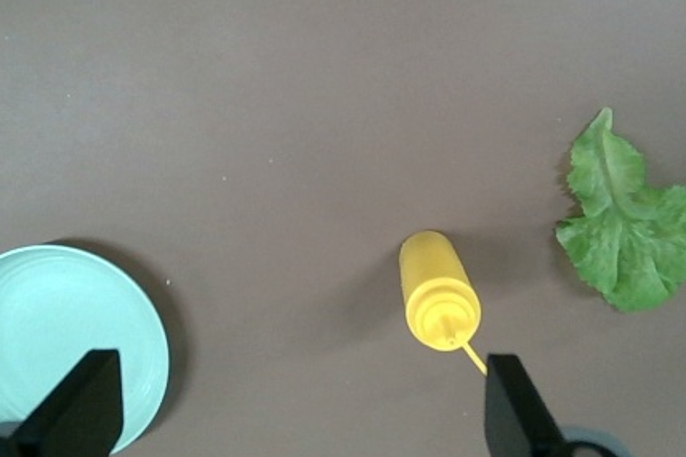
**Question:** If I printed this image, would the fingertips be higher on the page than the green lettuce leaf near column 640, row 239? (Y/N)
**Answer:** N

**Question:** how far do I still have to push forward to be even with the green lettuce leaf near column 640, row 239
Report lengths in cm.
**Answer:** about 34.3 cm

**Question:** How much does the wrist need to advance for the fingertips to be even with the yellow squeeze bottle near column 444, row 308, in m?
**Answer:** about 0.213 m

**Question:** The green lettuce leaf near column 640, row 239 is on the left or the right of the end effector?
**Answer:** right

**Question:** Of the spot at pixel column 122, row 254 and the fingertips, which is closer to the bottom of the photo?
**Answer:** the fingertips

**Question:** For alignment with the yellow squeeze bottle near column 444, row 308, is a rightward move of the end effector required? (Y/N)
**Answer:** Y

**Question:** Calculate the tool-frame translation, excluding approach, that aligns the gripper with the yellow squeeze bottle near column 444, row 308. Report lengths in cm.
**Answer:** right 7.1 cm, down 6.8 cm

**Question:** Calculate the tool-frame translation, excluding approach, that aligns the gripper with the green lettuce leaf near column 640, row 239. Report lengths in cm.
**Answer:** right 25.6 cm, down 6.2 cm

